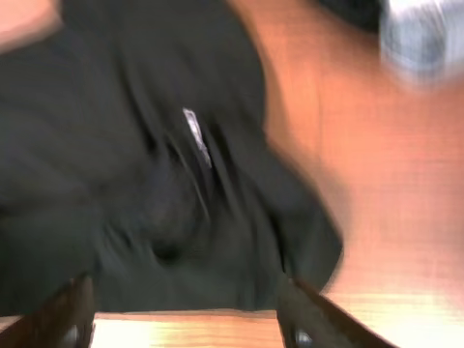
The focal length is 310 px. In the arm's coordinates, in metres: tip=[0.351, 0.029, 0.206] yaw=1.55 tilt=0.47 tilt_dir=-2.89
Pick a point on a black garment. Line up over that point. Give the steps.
Black garment: pixel (56, 180)
Spot straight below the gripper: (223, 214)
Gap right in the image ≈ -0.179 m
Gap up in the image ≈ 0.032 m
Image right, in the arm's axes = (cos(yaw), sin(yaw)) = (cos(1.55), sin(1.55)) = (0.021, 1.000)
Image up, in the arm's axes = (-sin(yaw), cos(yaw)) = (-1.000, 0.021)
Move = gap right × image right + gap up × image up = -0.179 × (0.021, 1.000) + 0.032 × (-1.000, 0.021) = (-0.036, -0.178) m
Goal = tip + move = (0.351, 0.029) + (-0.036, -0.178) = (0.315, -0.149) m
Distance to move = √((-0.036)² + (-0.178)²) = 0.182 m
Already lined up (within 0.02 m)? 0.182 ≥ 0.02, so no
